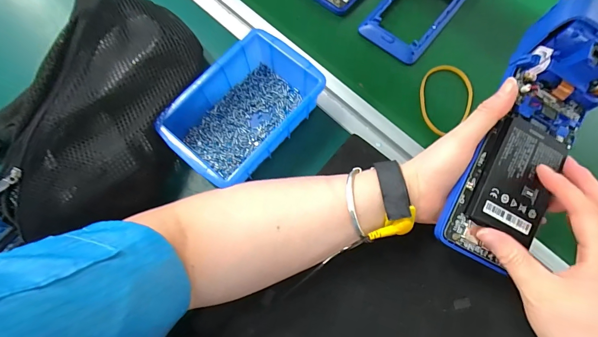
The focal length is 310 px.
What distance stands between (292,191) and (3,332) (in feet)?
0.606

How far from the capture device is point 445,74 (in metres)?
0.366

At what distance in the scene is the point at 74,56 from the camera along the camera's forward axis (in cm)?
29.6

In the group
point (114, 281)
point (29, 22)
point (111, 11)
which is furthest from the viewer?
point (29, 22)

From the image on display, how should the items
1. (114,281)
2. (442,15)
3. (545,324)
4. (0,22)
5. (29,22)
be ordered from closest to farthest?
(114,281) → (545,324) → (442,15) → (0,22) → (29,22)

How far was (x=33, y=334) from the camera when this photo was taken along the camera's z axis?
142 mm

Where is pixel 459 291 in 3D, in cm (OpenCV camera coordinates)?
(14.8, 11.3, 28.7)

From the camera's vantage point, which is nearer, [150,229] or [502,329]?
[150,229]

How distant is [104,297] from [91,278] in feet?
0.044

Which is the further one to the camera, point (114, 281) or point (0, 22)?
point (0, 22)

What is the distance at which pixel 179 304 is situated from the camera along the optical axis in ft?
0.759

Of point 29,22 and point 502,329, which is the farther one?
point 29,22

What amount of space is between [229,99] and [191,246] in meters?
0.174

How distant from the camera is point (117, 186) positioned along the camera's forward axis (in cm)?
28.2

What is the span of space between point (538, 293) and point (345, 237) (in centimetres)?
14.0

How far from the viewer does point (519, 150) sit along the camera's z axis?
25.1cm

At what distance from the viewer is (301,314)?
287 mm

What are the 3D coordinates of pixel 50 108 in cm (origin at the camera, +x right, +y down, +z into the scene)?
(-22.3, -5.4, 27.8)

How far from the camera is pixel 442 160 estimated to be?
0.842 ft

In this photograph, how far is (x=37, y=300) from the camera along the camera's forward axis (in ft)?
0.497

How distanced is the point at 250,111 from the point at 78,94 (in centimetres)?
16.2

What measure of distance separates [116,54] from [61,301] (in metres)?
0.241

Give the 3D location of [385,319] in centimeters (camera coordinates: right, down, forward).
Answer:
(8.0, 13.9, 28.7)
